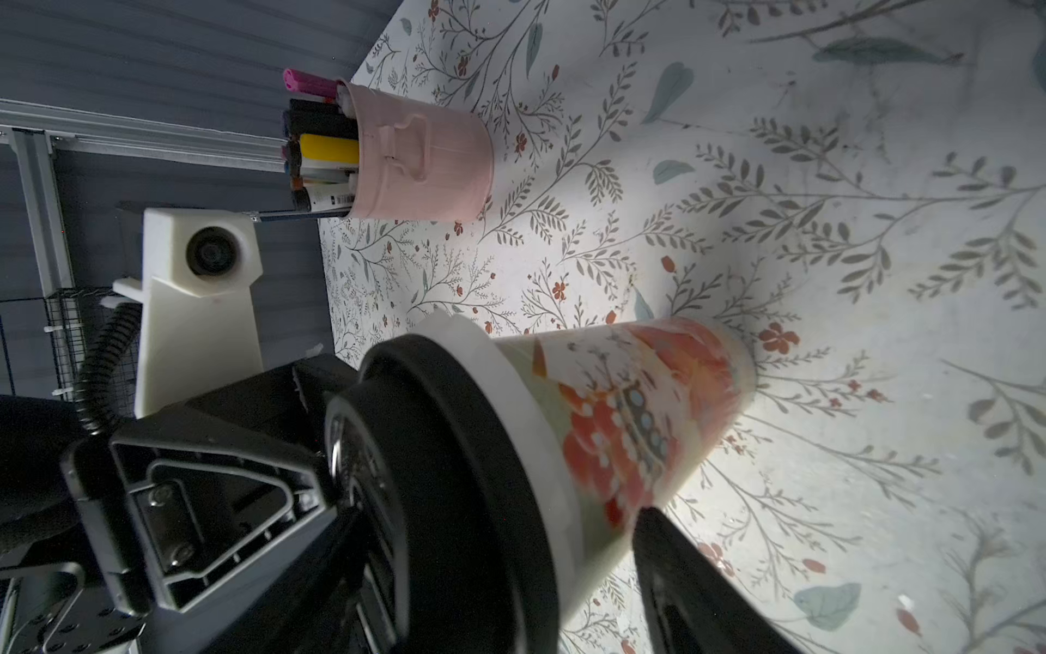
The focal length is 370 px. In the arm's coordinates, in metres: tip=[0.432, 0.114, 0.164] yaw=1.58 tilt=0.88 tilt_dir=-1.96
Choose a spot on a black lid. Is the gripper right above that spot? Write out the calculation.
Black lid: pixel (453, 482)
Going straight down, the gripper lands at: (727, 390)
Offset right in the image ≈ 0.006 m (as if seen from straight overhead; perspective puts the point's pixel left of the landing spot)
Offset up in the image ≈ 0.023 m (as if seen from straight overhead; perspective puts the point's pixel below the landing spot)
Image right, in the arm's axes = (cos(yaw), sin(yaw)) = (cos(1.58), sin(1.58)) = (-0.009, 1.000)
Image up, in the arm's axes = (-sin(yaw), cos(yaw)) = (-1.000, -0.009)
Move = offset right · image right + offset up · image up = 0.006 · (-0.009, 1.000) + 0.023 · (-1.000, -0.009) = (-0.023, 0.006) m
Goal = tip + move = (0.432, 0.114) + (-0.023, 0.006) = (0.409, 0.120) m
Length of the move = √((-0.023)² + 0.006²) = 0.024 m
Lined up (within 0.02 m)? 0.024 ≥ 0.02, so no
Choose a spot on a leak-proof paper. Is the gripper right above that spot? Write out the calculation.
Leak-proof paper: pixel (508, 384)
Going straight down, the gripper lands at: (727, 390)
Offset right in the image ≈ 0.004 m
Offset up in the image ≈ 0.038 m
Image right, in the arm's axes = (cos(yaw), sin(yaw)) = (cos(1.58), sin(1.58)) = (-0.009, 1.000)
Image up, in the arm's axes = (-sin(yaw), cos(yaw)) = (-1.000, -0.009)
Move = offset right · image right + offset up · image up = 0.004 · (-0.009, 1.000) + 0.038 · (-1.000, -0.009) = (-0.038, 0.004) m
Goal = tip + move = (0.432, 0.114) + (-0.038, 0.004) = (0.394, 0.118) m
Length of the move = √((-0.038)² + 0.004²) = 0.038 m
Lined up (within 0.02 m)? 0.038 ≥ 0.02, so no
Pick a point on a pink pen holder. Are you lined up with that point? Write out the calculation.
Pink pen holder: pixel (420, 164)
Going straight down, the gripper lands at: (727, 390)
Offset right in the image ≈ -0.198 m
Offset up in the image ≈ 0.130 m
Image right, in the arm's axes = (cos(yaw), sin(yaw)) = (cos(1.58), sin(1.58)) = (-0.009, 1.000)
Image up, in the arm's axes = (-sin(yaw), cos(yaw)) = (-1.000, -0.009)
Move = offset right · image right + offset up · image up = -0.198 · (-0.009, 1.000) + 0.130 · (-1.000, -0.009) = (-0.128, -0.199) m
Goal = tip + move = (0.432, 0.114) + (-0.128, -0.199) = (0.304, -0.085) m
Length of the move = √((-0.128)² + (-0.199)²) = 0.237 m
Lined up (within 0.02 m)? 0.237 ≥ 0.02, so no
